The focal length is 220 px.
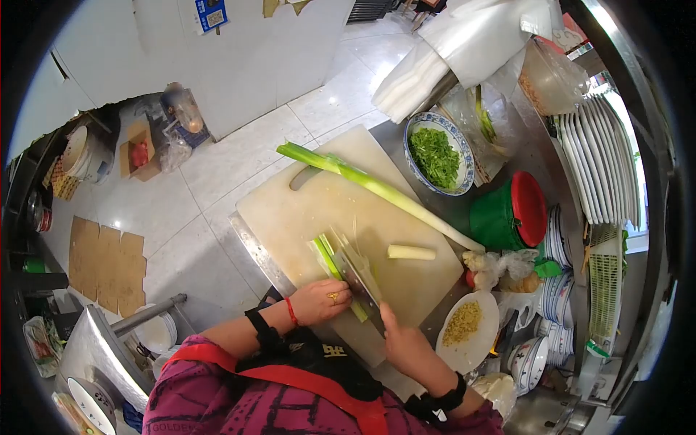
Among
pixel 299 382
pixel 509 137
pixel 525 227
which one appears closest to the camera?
pixel 299 382

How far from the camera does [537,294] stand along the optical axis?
0.502 metres

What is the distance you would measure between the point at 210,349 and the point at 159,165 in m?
1.206

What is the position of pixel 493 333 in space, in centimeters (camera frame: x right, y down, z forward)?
(41.6, 30.3, 45.9)

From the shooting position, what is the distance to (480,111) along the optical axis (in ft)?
1.487

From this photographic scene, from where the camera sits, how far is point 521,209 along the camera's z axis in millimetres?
387

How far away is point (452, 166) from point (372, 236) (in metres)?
0.266

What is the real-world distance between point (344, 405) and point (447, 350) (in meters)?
0.395

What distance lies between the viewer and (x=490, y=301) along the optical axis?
18.33 inches

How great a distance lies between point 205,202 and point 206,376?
1072 millimetres

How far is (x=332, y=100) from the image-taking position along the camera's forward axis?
130.0cm

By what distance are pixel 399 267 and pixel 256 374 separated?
0.336 m

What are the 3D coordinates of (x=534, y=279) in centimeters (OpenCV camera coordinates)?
(46.0, 13.3, 37.7)

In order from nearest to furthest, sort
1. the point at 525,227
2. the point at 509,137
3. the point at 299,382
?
the point at 299,382 < the point at 525,227 < the point at 509,137

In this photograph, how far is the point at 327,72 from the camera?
4.092 feet

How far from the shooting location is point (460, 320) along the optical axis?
0.442m

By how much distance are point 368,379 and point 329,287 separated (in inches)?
6.98

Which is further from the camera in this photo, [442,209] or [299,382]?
[442,209]

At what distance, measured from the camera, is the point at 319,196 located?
0.424 meters

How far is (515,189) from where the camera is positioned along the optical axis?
1.263ft

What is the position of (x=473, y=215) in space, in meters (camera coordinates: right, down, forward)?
(0.354, -0.025, 0.531)

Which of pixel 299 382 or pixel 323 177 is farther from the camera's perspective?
pixel 323 177
